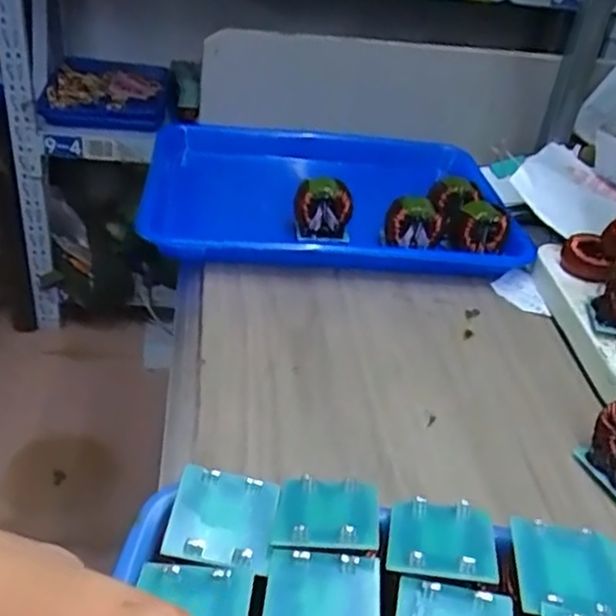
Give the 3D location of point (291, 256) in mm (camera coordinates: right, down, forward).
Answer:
(-14, -42, 548)

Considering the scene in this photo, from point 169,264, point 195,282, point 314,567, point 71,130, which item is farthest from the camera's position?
point 169,264

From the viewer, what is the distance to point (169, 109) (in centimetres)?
148.5

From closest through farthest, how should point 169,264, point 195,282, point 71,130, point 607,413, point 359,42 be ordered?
point 607,413, point 195,282, point 359,42, point 71,130, point 169,264

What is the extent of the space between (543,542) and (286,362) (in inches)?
8.08

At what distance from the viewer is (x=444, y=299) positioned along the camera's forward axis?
54.4 cm

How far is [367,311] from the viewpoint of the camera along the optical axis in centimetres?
52.5

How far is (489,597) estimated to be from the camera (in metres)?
0.27

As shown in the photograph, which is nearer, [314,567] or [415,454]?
[314,567]

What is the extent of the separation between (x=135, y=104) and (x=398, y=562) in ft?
4.57

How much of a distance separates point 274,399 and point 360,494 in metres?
0.13

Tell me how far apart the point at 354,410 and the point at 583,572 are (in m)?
0.17

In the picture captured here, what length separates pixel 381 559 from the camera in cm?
28.3

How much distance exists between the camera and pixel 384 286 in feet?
1.81

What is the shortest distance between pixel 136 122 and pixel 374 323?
3.504 feet

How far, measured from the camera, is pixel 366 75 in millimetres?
775

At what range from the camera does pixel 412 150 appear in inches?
28.57

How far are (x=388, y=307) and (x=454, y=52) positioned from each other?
0.34m

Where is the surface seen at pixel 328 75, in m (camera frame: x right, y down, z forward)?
(0.025, -0.283, 0.819)

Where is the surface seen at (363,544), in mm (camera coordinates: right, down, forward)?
(23, 97, 278)

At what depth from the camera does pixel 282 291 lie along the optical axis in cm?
53.0

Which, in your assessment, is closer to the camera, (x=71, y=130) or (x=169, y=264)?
(x=71, y=130)

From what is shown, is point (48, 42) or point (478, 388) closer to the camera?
point (478, 388)
